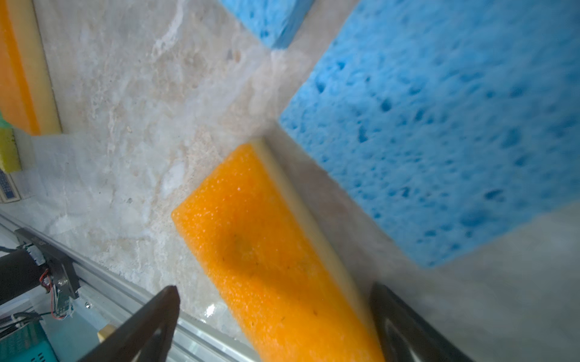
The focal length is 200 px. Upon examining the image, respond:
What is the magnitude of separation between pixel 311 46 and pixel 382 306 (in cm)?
10.6

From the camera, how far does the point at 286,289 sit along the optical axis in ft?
0.29

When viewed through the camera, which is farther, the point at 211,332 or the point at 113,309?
the point at 113,309

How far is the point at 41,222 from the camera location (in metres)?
0.31

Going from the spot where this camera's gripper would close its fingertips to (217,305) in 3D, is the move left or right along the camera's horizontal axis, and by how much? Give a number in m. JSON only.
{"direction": "left", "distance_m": 0.043}

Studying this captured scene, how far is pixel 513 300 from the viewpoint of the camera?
0.239 ft

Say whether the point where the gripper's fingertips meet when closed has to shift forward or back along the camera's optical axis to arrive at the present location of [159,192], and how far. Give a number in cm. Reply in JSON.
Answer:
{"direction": "forward", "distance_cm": 5.7}

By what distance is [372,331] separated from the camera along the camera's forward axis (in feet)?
0.28

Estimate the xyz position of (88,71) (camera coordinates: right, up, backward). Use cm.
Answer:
(-13.7, 7.6, -15.0)

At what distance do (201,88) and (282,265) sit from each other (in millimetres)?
93

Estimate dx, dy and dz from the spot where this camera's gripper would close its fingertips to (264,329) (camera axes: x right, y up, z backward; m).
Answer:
(-0.004, -0.017, -0.004)

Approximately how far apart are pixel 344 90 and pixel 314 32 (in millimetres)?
29

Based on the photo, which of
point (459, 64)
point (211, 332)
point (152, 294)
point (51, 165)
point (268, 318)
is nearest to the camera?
point (459, 64)

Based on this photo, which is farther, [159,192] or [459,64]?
[159,192]

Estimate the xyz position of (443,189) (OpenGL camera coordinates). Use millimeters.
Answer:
(51, -2, -62)

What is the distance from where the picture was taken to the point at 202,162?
123mm

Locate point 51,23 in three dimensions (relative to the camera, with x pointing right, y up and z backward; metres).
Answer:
(-0.169, 0.113, -0.154)

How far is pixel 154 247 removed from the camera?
0.18m

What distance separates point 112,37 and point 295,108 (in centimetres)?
13.7

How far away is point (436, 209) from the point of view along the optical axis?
0.06m

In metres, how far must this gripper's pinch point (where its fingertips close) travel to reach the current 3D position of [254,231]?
0.03

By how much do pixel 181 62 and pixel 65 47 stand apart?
4.90 inches

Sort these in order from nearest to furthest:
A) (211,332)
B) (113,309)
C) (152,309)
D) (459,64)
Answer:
(459,64) < (152,309) < (211,332) < (113,309)

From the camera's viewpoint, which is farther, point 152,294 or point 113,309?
point 113,309

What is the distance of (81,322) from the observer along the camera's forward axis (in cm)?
36.1

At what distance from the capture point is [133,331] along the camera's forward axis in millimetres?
64
